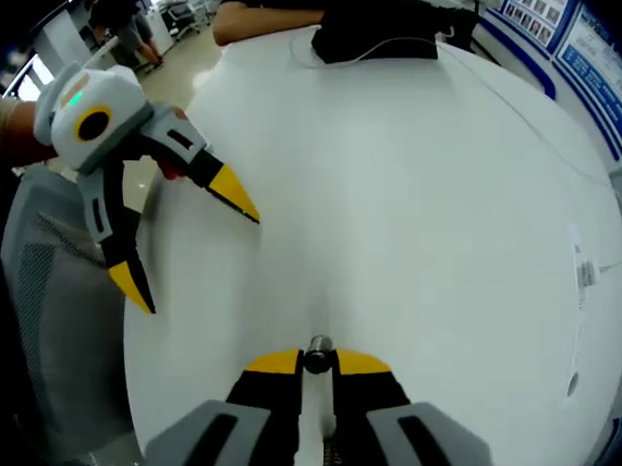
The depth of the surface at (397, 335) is 158 millimetres.
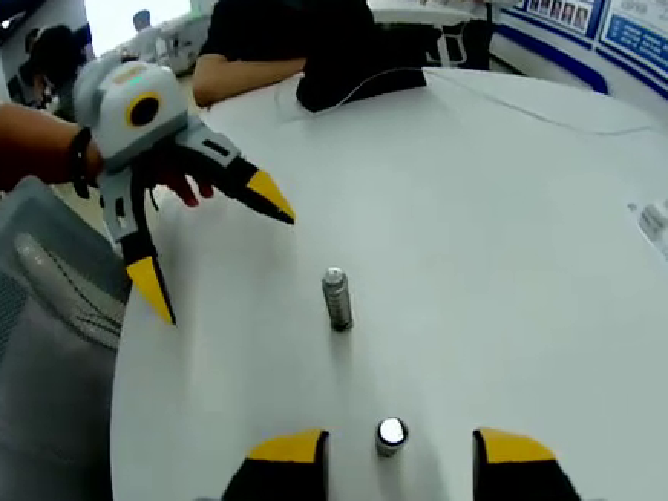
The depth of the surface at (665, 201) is 293 millimetres.
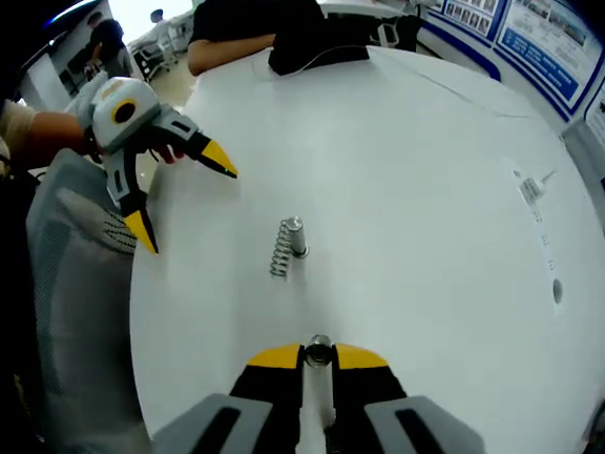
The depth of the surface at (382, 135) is 271 millimetres.
